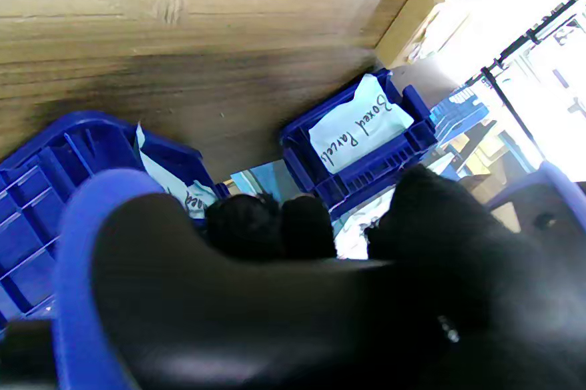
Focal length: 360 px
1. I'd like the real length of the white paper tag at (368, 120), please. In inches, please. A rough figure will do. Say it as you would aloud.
five inches
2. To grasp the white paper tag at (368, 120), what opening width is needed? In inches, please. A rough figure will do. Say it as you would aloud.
three inches
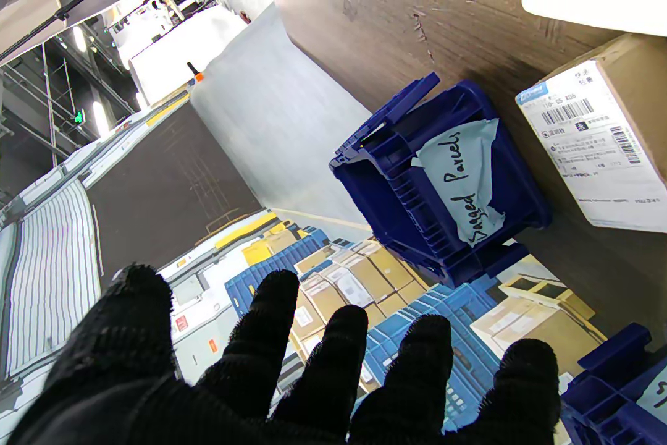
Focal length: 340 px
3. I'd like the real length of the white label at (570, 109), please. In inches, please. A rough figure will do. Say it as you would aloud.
five inches
